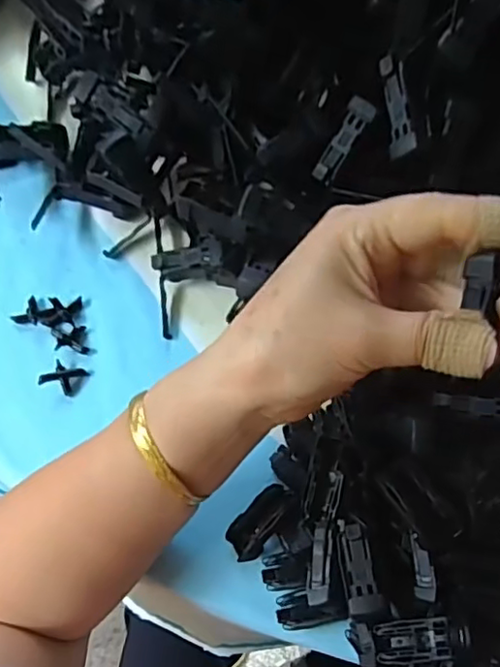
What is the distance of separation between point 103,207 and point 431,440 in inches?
10.56

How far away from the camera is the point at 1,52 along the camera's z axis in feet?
1.713

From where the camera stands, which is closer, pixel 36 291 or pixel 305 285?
pixel 305 285

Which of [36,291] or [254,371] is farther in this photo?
[36,291]

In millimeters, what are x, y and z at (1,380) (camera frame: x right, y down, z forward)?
(-147, 35, 396)

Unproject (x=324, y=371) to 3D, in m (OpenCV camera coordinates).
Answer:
(0.028, 0.016, 0.230)

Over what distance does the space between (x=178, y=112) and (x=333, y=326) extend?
0.253 meters

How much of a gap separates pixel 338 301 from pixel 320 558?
13.6 centimetres

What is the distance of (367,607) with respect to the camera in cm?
26.5

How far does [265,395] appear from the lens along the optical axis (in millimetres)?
239

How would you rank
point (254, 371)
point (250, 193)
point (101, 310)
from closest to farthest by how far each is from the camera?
point (254, 371) < point (250, 193) < point (101, 310)

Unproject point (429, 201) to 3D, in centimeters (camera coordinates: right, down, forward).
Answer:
(6.6, -4.4, 23.5)

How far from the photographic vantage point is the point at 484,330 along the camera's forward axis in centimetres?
22.2

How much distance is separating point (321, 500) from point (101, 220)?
0.790 feet

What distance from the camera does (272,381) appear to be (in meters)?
0.235

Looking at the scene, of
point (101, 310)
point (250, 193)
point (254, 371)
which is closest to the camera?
point (254, 371)

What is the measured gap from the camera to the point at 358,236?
9.43 inches

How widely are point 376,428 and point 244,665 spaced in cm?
31.7

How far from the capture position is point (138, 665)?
0.545 m

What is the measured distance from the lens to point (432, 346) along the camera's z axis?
0.747 ft

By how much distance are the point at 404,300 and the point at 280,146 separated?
140mm

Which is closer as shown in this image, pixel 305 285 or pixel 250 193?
pixel 305 285

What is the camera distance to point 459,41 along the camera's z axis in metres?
0.335
